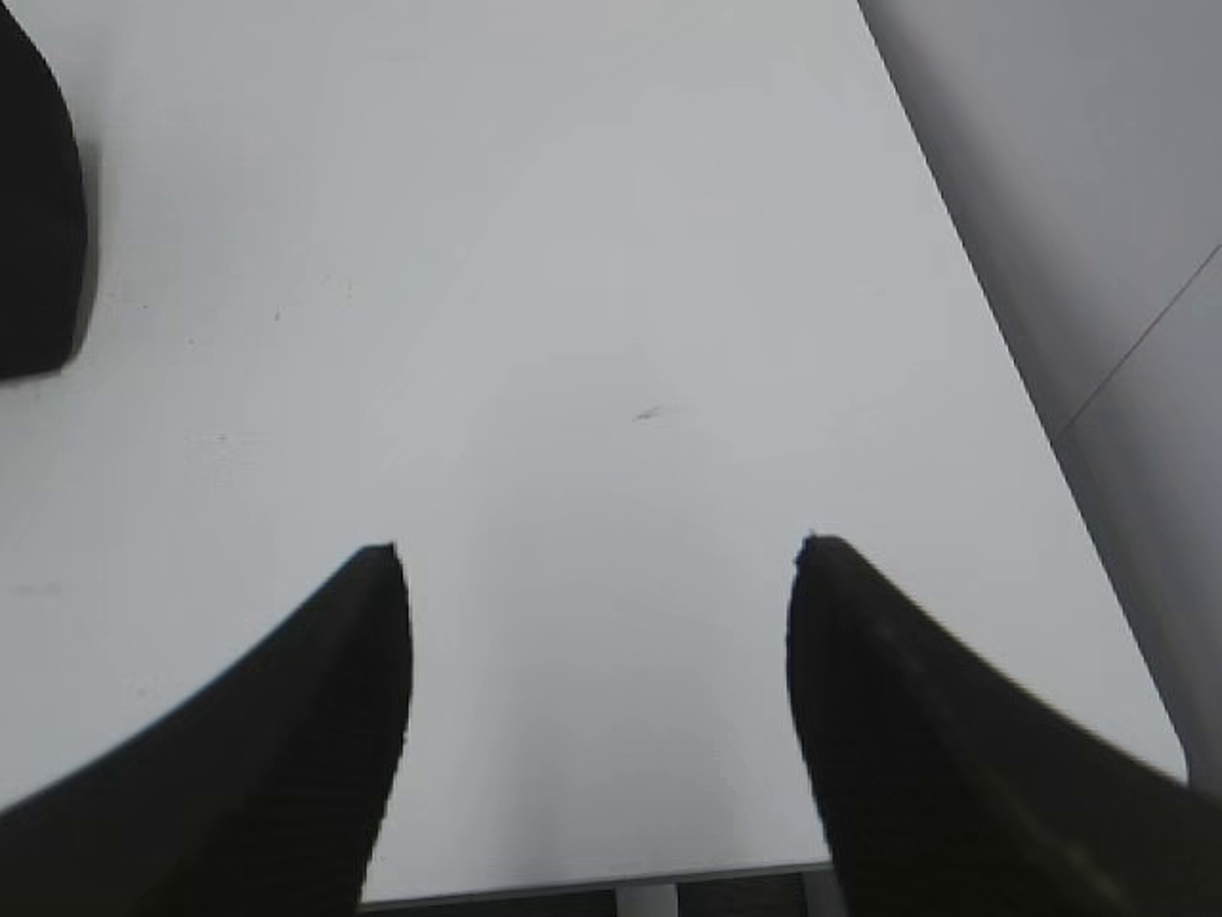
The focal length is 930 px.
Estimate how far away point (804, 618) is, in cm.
11.5
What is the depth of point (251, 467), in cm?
37.9
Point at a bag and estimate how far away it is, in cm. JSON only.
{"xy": [29, 211], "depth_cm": 38.1}
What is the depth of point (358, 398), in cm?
39.9
